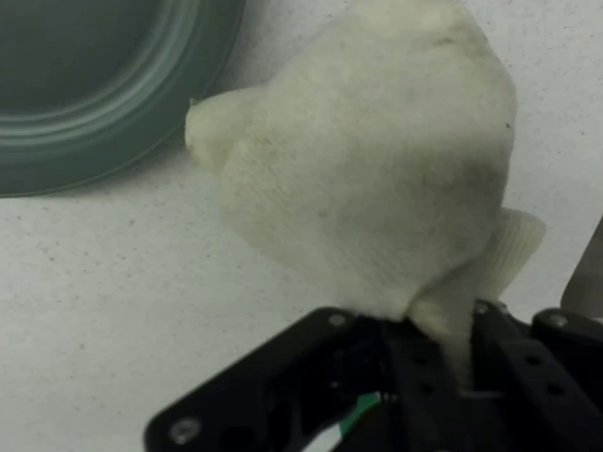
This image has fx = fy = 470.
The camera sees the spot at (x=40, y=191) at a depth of 25.1 cm.
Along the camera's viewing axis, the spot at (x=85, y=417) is 37.3 cm out.
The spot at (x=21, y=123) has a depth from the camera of 25.8 cm.
